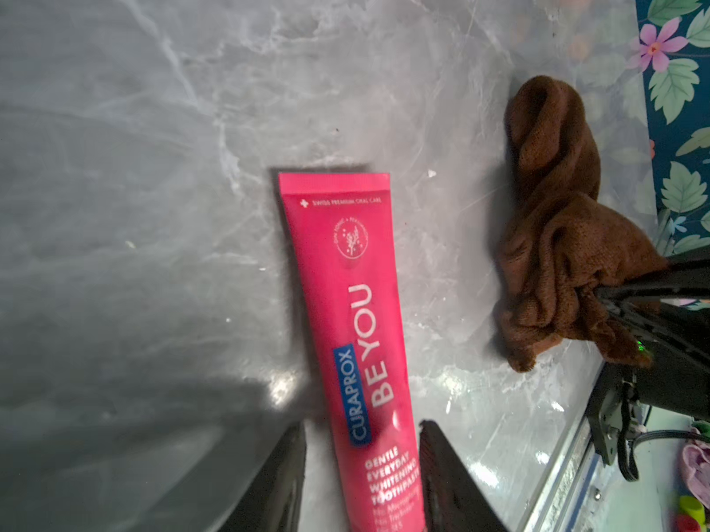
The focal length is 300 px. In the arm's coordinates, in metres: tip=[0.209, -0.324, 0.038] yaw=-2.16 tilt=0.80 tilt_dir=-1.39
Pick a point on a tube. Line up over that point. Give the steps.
Tube: at (353, 275)
Going straight down, the gripper lands at: (357, 425)
Gap right in the image ≈ -0.003 m
Gap up in the image ≈ 0.047 m
Image right, in the arm's axes = (cos(yaw), sin(yaw)) = (cos(-2.16), sin(-2.16)) = (-0.556, -0.831)
Image up, in the arm's axes = (-sin(yaw), cos(yaw)) = (0.831, -0.556)
Move = gap right * image right + gap up * image up = -0.003 * (-0.556, -0.831) + 0.047 * (0.831, -0.556) = (0.041, -0.024) m
Target = tip + move = (0.209, -0.324) + (0.041, -0.024) = (0.250, -0.348) m
Length of the move = sqrt(0.041^2 + (-0.024)^2) = 0.048 m
Lined up to begin with (within 0.02 m)? 0.048 >= 0.02, so no
